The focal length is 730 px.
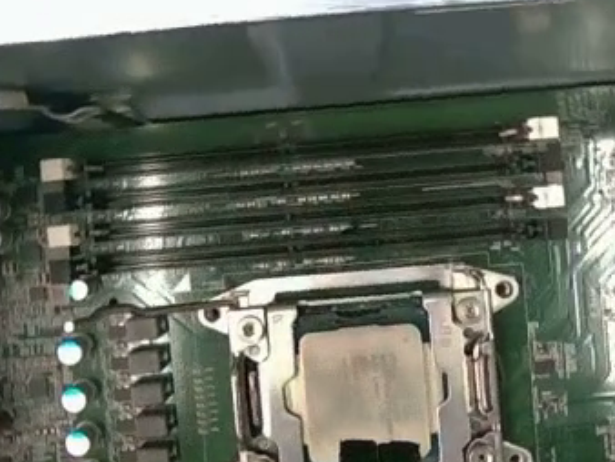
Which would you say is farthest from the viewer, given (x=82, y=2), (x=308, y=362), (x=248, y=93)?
(x=308, y=362)

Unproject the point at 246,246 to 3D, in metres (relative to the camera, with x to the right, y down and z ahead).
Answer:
(-0.019, 0.005, 0.233)

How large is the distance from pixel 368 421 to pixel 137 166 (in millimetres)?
108

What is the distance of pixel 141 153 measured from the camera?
23.2cm

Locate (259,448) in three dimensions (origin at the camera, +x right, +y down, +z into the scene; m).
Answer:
(-0.015, 0.069, 0.234)

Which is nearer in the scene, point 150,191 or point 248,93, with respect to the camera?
point 248,93

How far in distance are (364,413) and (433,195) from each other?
7.2 centimetres

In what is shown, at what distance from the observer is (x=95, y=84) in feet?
0.624

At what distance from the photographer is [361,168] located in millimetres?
230

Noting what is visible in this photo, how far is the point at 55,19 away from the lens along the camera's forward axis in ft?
0.276

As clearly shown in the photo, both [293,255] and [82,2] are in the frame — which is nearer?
[82,2]

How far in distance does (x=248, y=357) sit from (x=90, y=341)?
0.052 m

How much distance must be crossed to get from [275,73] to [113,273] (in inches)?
3.62

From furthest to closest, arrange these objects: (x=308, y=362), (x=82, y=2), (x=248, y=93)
(x=308, y=362) > (x=248, y=93) > (x=82, y=2)

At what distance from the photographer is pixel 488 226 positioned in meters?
0.229

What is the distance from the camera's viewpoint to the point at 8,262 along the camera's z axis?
0.237 metres

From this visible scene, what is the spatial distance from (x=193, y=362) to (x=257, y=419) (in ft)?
0.089

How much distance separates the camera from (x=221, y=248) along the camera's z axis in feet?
0.765

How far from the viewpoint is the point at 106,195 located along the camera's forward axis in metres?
0.231

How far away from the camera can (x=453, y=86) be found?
210 millimetres

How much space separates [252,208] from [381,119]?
5.0cm

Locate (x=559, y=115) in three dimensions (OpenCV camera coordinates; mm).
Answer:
(81, -37, 228)
